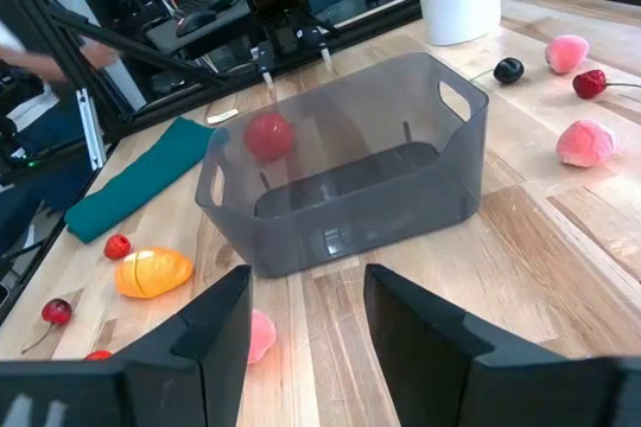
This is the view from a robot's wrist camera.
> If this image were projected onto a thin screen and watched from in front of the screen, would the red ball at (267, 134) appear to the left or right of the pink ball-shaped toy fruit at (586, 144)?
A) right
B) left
B) left
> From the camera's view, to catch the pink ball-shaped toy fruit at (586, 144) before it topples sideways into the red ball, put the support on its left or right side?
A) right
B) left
B) left
